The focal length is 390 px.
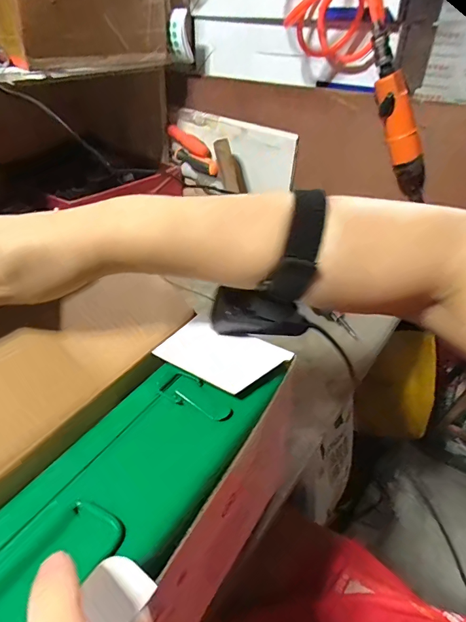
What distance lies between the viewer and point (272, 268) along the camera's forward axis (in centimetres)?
23.1

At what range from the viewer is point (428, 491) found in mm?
1293

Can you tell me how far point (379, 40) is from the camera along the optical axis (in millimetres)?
482

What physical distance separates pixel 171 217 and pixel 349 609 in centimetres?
45.3

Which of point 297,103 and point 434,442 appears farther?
point 434,442

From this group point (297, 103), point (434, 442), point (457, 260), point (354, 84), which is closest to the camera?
point (457, 260)

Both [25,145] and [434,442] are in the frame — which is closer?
[25,145]

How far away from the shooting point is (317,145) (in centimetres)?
63.4

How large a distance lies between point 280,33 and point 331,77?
97 millimetres

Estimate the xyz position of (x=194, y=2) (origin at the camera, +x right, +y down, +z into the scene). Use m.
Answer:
(-0.063, -0.502, 0.643)

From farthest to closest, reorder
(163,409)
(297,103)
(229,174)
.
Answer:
(229,174) > (297,103) > (163,409)

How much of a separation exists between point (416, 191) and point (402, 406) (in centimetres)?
50.6

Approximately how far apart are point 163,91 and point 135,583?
0.759m

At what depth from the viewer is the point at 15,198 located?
0.708 metres

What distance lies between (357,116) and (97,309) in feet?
1.569

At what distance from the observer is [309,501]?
0.661 metres

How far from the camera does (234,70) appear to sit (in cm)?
67.1

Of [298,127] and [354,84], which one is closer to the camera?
[354,84]

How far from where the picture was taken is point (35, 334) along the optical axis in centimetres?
24.7

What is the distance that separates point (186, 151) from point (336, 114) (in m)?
0.304

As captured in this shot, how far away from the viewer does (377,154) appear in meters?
0.568

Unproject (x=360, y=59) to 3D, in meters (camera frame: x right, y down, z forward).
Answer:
(0.169, -0.331, 0.520)

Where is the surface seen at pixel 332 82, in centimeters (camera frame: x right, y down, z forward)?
(14.8, -33.7, 58.3)
